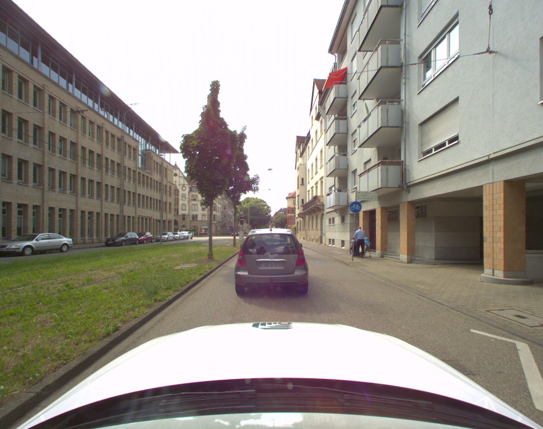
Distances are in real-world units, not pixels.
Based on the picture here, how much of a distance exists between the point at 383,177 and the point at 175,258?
37.6 feet

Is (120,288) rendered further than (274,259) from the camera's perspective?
Yes

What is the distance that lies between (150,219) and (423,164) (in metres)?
40.8

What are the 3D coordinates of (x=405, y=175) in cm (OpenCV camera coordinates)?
(598, -169, 1112)

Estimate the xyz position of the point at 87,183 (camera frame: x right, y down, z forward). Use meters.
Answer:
(-20.20, -3.26, 26.72)

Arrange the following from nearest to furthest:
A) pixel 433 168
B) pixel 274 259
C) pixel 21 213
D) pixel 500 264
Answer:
pixel 274 259
pixel 500 264
pixel 433 168
pixel 21 213

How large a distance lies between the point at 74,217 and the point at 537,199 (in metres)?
35.0

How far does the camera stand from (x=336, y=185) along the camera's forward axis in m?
22.6

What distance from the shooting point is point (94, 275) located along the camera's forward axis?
818cm

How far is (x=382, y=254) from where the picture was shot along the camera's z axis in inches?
538

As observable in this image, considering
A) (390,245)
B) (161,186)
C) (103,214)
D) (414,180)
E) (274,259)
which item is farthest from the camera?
(161,186)

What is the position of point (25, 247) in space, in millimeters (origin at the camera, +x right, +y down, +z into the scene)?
(-15416, 2050, 14956)

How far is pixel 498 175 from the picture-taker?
22.6 ft

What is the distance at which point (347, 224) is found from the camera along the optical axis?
19495 millimetres

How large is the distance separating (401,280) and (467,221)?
641 cm

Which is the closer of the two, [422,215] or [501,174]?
[501,174]

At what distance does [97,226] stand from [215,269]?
26.2 meters

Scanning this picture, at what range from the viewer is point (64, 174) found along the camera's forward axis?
2389 cm

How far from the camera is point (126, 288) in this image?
603 centimetres

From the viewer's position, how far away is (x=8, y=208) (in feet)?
61.1

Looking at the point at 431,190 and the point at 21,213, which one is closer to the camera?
the point at 431,190

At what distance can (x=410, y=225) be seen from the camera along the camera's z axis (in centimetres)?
1120

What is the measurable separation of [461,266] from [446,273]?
1630 millimetres
